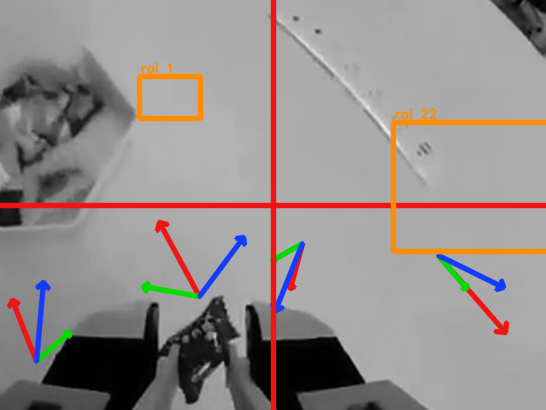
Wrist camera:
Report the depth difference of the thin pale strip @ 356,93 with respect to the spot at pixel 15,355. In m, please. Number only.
0.173

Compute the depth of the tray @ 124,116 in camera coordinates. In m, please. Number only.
0.288

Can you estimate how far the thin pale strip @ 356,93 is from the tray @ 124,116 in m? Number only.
0.262

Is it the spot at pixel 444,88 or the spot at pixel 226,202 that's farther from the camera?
spot at pixel 444,88

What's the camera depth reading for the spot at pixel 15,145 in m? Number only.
0.243

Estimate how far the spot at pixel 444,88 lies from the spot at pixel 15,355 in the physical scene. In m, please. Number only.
0.587

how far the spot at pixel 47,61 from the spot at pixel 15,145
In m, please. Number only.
0.111

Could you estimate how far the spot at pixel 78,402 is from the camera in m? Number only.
0.053

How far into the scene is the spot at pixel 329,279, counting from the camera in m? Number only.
0.303

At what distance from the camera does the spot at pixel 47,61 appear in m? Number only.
0.286

